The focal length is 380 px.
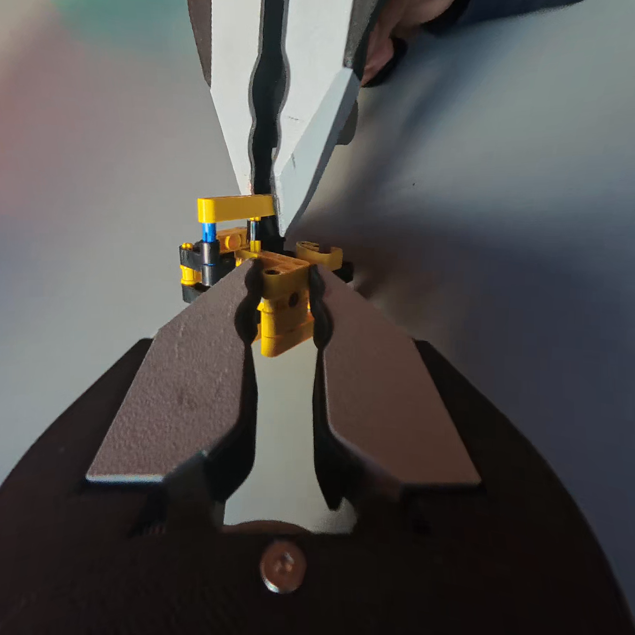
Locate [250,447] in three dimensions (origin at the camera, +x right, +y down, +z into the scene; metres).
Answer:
(-0.014, 0.027, 0.078)

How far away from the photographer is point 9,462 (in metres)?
0.17

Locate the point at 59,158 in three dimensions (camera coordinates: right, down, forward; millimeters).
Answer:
(-170, -104, 230)

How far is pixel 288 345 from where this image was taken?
0.14 meters

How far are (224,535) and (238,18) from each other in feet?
0.57

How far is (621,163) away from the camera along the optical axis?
20.5cm

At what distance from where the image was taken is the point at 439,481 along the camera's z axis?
0.07m

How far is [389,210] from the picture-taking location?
204 mm

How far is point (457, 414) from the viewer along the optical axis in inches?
3.11

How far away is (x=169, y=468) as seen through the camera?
0.07 m

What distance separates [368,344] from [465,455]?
33mm

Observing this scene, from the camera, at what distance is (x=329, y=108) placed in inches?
5.30

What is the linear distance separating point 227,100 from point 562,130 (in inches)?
7.15

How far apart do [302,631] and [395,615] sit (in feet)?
0.04

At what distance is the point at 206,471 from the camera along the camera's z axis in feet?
0.22

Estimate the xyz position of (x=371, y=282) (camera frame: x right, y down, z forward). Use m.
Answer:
(0.025, -0.018, 0.191)
